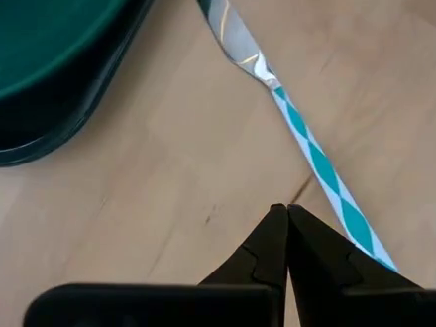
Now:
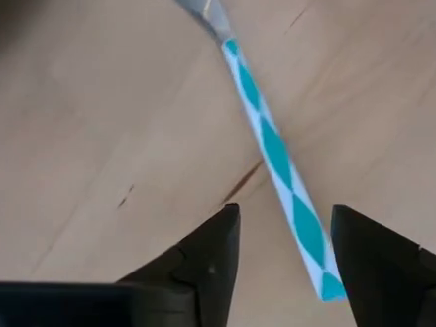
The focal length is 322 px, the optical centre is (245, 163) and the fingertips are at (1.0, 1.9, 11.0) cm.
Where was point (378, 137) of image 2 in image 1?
[402, 147]
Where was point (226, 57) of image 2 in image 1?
[276, 101]
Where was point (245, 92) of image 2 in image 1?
[294, 125]
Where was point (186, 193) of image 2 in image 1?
[256, 207]
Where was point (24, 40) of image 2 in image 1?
[129, 108]
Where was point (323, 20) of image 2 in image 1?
[346, 63]
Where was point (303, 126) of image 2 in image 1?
[342, 145]
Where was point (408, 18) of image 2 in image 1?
[413, 52]
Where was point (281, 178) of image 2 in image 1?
[330, 186]
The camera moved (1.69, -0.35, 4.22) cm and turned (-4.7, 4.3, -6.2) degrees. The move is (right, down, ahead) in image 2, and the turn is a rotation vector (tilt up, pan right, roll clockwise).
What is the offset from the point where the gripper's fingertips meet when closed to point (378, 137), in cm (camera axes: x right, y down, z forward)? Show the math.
In image 1: (402, 147)
Lens distortion: small
Corrected for the turn = (402, 147) rotated by (4.7, -4.3, 6.2) degrees = (376, 137)
Shift in x = 376 - 378 = -2 px, too small to triangulate
Depth by eye ≈ 14.5 cm
Right of the camera = (x - centre x) · depth / focal length = (378 - 245) · 14.5 / 322 = 6.0 cm
Down from the camera = (y - centre y) · depth / focal length = (137 - 163) · 14.5 / 322 = -1.2 cm
Offset = (right, down, depth) - fingertips = (6.0, -1.2, 14.5) - (1.0, 1.9, 11.0) = (5.0, -3.1, 3.5) cm
If I closed now, would that point be between the fingertips? no
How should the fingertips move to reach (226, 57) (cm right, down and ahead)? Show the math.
In image 1: (276, 101)
Lens distortion: small
Corrected for the turn = (276, 101) rotated by (4.7, -4.3, 6.2) degrees = (260, 76)
Shift in x = 260 - 226 = 34 px
Pixels from centre = 260 - 245 = 15 px
Depth = (focal length · move right - pixels from centre · move ahead) / shift = (322 · 1.69 - 15 · 4.22) / 34 = (544.18 - 63.3) / 34 = 480.88 / 34 = 14.1 cm
Right of the camera = (x - centre x) · depth / focal length = (226 - 245) · 14.1 / 322 = -0.8 cm
Down from the camera = (y - centre y) · depth / focal length = (57 - 163) · 14.1 / 322 = -4.6 cm
Offset = (right, down, depth) - fingertips = (-0.8, -4.6, 14.1) - (1.0, 1.9, 11.0) = (-1.8, -6.5, 3.1) cm
If I closed now, would that point be between the fingertips? no
